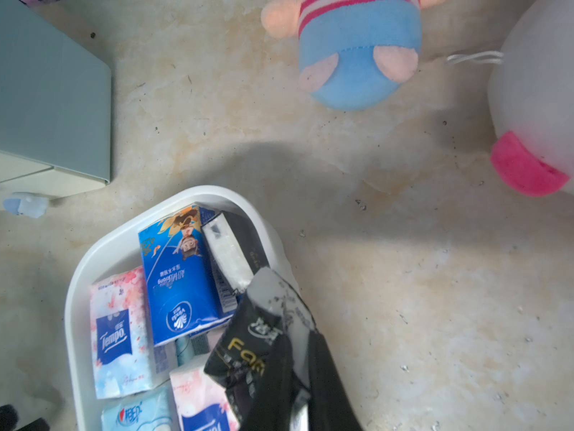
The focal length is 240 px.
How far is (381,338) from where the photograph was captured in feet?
0.588

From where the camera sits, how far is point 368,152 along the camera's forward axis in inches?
7.79

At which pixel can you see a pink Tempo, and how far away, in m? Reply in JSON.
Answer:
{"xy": [114, 336], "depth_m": 0.164}

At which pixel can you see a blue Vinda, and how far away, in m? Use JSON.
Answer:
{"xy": [180, 276], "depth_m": 0.156}

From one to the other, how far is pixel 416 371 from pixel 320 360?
0.138m

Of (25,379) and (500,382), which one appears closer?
(500,382)

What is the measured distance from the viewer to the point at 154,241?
16.7 cm

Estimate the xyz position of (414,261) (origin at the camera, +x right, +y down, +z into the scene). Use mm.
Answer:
(95, 32, 180)

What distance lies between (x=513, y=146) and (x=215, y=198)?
17.3 cm

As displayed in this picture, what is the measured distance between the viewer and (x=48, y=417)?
0.249 meters

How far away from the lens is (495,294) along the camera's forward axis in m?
0.164

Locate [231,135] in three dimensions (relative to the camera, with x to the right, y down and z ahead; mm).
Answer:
(-53, -72, 234)

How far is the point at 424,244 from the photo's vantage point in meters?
0.179

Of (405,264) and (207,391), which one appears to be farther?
(405,264)

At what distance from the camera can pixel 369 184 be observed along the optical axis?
19.4 cm

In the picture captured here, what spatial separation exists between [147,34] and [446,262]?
1.232 ft

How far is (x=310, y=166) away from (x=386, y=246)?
0.087 metres

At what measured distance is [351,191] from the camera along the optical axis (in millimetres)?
198

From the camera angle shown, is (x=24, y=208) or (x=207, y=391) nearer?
(x=207, y=391)
